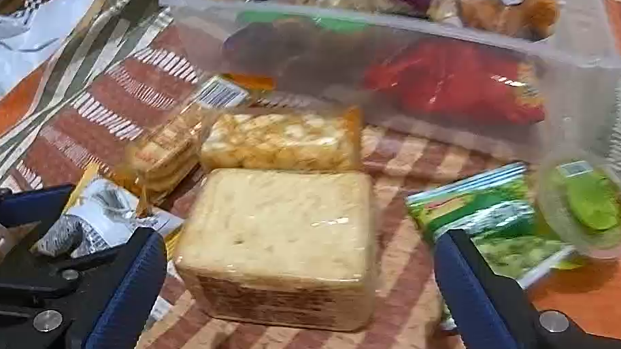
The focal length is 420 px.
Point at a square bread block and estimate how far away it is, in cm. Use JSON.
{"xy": [280, 244], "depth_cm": 15.2}
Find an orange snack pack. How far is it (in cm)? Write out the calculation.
Location: (283, 140)
Opposite edges: (203, 141), (360, 141)
Apparent size = 360 - 203 = 157 px
Physical size ≈ 7.2 cm
Depth = focal length * physical size / apparent size = 420 * 7.2 / 157 = 19.3 cm
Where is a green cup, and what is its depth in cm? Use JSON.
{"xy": [586, 207], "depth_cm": 14.7}
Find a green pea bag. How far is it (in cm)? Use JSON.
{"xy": [494, 227], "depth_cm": 16.1}
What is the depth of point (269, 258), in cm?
14.8
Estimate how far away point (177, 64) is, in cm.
32.4
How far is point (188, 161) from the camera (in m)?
0.217
